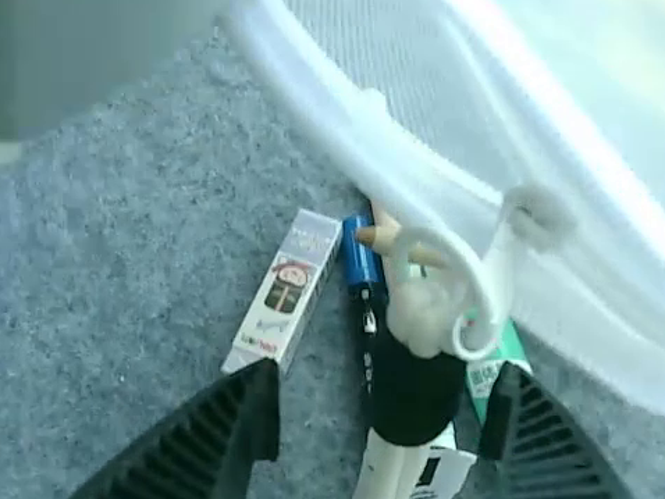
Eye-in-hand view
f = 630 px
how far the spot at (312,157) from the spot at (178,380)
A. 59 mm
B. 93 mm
B
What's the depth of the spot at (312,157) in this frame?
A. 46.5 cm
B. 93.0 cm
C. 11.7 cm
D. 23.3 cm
D
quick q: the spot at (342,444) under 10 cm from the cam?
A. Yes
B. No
B
